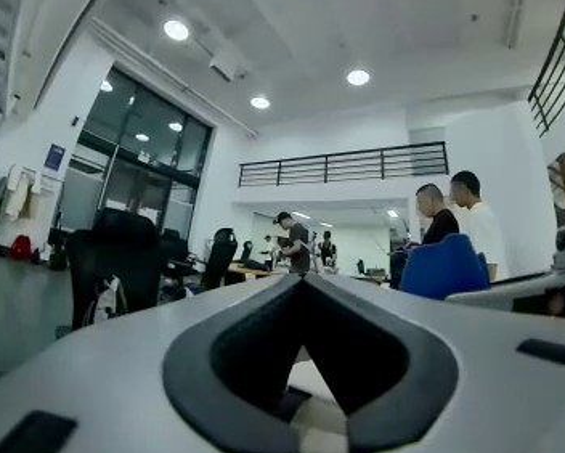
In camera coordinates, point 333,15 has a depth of thirteen feet.
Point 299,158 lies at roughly twenty-two feet from the camera.
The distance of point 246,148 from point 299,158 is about seven feet.
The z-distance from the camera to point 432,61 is fifteen feet.
